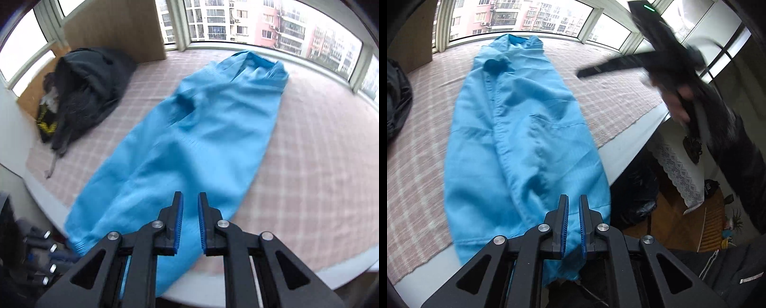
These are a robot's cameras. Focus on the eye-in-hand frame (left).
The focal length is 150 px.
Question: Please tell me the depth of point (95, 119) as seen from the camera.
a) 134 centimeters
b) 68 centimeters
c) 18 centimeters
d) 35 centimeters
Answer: d

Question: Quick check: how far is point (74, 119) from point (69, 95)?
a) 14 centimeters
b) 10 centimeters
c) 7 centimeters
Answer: c

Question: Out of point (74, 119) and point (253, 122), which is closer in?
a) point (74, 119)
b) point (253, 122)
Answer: b

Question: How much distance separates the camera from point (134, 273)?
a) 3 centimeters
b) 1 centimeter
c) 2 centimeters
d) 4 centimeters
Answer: d

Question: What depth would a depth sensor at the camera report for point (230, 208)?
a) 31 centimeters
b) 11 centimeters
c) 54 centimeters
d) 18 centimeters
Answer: d

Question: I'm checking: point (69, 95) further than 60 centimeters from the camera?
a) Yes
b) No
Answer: b

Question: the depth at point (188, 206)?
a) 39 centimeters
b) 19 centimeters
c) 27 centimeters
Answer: b

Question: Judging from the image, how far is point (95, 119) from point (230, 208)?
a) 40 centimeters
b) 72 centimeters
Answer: a

